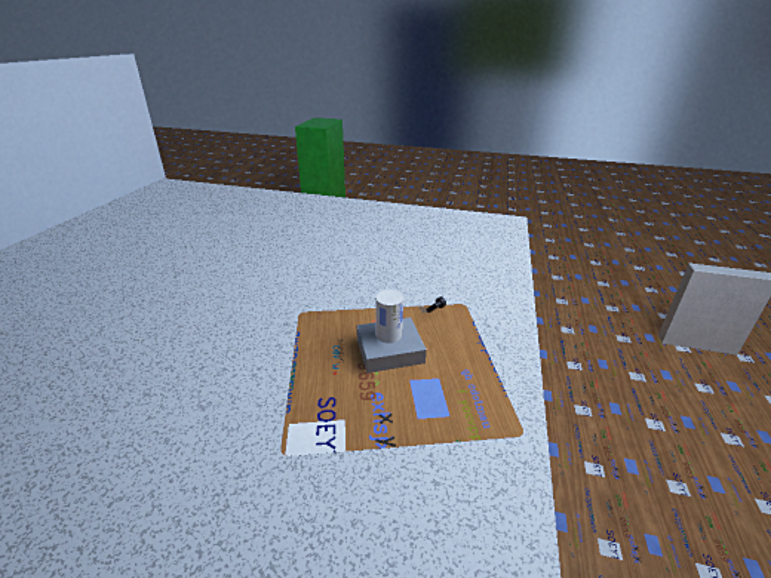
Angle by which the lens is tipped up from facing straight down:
57°
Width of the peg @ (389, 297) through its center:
3.8 centimetres
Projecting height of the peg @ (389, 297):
6.7 centimetres
